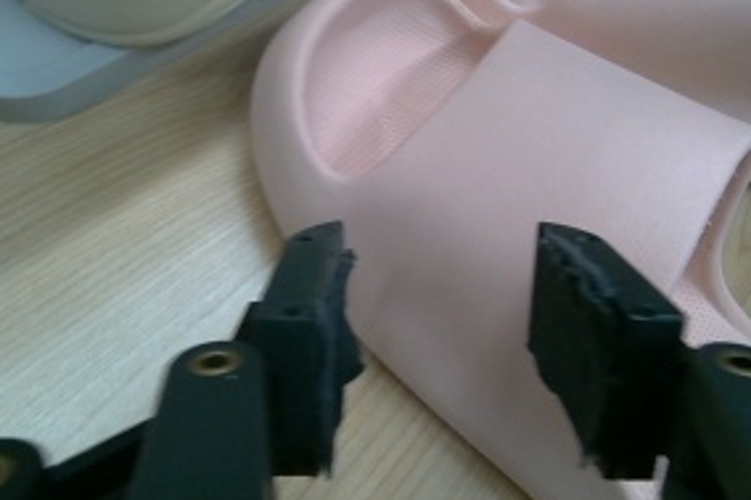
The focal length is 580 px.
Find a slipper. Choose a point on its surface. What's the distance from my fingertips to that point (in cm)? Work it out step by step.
Where the fingertips would meet: pixel (432, 300), depth ≈ 11.4 cm
Slipper: pixel (450, 130), depth ≈ 15.0 cm
Ahead = object depth − fingertip depth = 15.0 − 11.4 = 3.6 cm
Right of the fingertips ≈ 0.8 cm
Down from the fingertips ≈ -4.2 cm
Total distance = √(ahead² + right² + down²) = √(3.6² + 0.8² + (-4.2)²) = 5.6 cm
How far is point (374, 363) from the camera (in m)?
0.174
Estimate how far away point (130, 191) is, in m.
0.174
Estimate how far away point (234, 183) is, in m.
0.184
